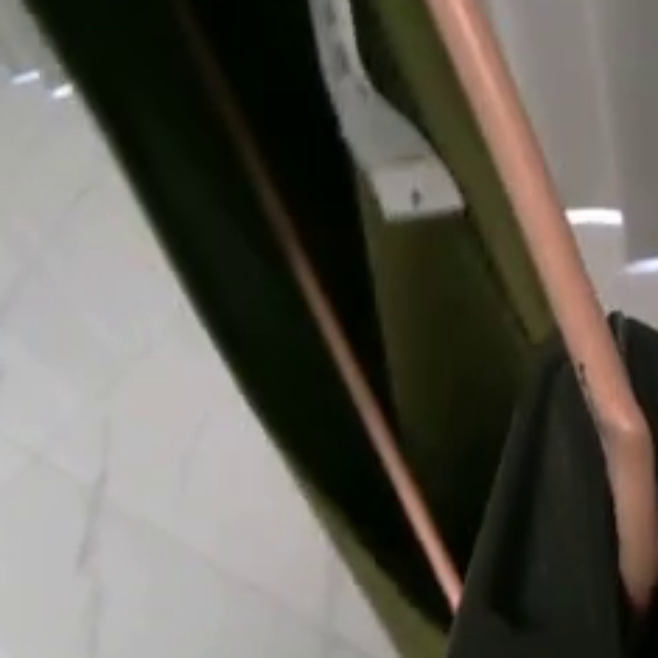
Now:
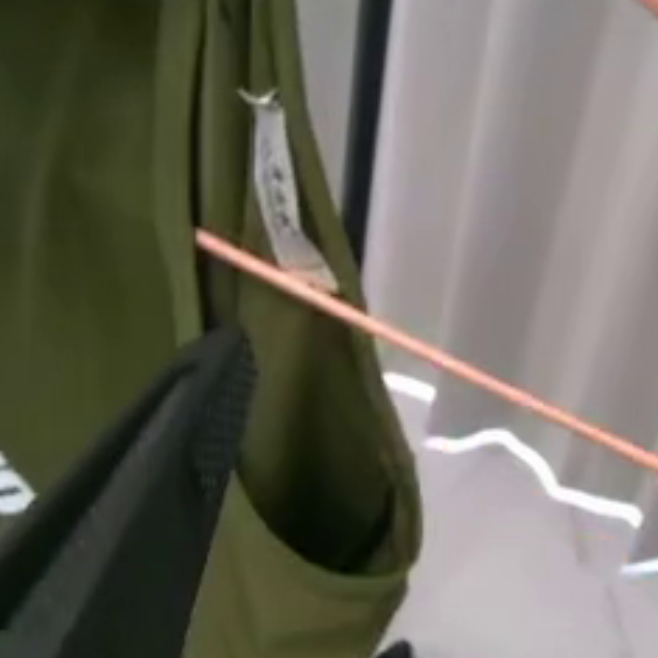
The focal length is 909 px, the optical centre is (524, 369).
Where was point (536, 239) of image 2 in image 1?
out of view
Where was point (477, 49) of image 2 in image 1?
out of view
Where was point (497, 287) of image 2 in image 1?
[652, 80]
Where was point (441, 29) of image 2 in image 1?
out of view
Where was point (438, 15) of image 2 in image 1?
out of view
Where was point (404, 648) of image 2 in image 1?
out of view
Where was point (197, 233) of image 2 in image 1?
moved
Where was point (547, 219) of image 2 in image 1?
out of view
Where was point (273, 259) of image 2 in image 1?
moved
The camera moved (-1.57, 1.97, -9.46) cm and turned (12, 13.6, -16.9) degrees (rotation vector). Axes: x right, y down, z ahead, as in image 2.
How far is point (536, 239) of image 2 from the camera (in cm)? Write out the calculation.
In image 1: out of view, so can't triangulate
Depth by eye: about 139.2 cm
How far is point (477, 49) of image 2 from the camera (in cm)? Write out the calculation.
In image 1: out of view, so can't triangulate
Depth by eye: about 130.3 cm
